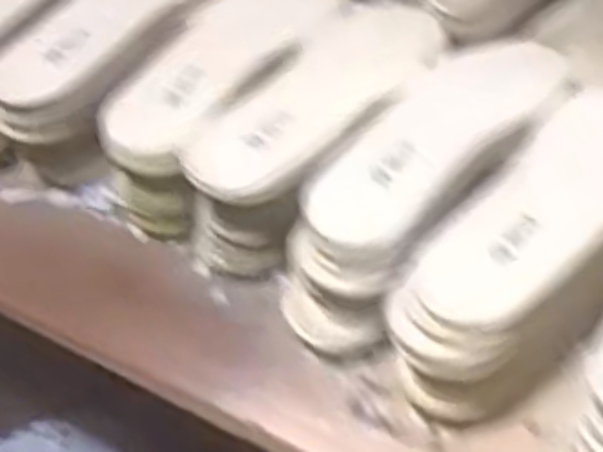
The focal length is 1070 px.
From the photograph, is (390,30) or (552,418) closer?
(552,418)

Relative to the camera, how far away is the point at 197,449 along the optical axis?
118.1 cm

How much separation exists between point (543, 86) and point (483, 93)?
0.044m

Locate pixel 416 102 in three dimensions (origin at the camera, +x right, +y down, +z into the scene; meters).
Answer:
(0.077, -0.083, 0.713)

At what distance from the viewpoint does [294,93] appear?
0.725m

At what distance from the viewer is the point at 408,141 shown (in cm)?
69.6

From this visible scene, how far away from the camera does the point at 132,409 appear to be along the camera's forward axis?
1200 mm

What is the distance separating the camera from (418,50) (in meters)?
0.769

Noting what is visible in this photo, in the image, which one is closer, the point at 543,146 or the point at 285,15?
the point at 543,146

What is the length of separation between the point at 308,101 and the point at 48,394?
2.064 feet

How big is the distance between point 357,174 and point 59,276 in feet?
0.746

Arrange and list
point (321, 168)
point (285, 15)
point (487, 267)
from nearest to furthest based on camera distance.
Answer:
point (487, 267)
point (321, 168)
point (285, 15)

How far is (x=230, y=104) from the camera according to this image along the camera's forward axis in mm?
721

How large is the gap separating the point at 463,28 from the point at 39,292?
37.9cm

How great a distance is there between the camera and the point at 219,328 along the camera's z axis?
709 mm

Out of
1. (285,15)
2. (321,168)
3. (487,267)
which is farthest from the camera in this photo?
(285,15)

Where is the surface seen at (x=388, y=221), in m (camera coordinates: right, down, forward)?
(0.053, -0.003, 0.645)

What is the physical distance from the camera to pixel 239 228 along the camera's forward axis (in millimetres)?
699

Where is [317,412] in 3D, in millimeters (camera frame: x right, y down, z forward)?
(10, 114, 667)

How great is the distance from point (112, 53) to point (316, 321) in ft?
0.808

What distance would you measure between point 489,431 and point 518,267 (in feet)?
0.340

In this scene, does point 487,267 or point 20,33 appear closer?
point 487,267

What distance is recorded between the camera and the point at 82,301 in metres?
0.731
